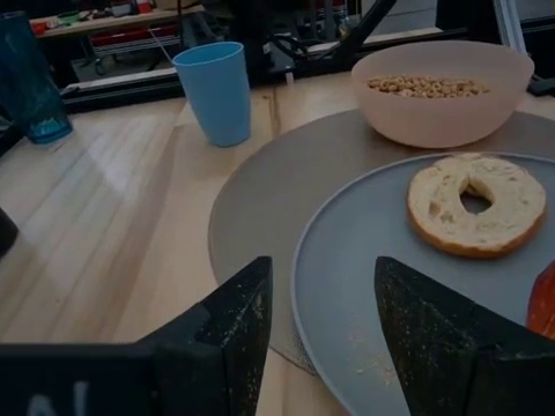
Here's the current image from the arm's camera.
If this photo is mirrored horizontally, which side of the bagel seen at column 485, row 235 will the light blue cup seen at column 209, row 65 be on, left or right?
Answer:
right
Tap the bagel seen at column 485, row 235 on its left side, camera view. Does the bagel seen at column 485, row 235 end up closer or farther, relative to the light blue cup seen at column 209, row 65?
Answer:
farther
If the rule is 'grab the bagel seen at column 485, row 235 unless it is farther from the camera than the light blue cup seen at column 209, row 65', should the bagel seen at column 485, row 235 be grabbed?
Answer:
yes
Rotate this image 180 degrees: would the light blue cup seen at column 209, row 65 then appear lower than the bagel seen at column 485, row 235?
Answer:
yes
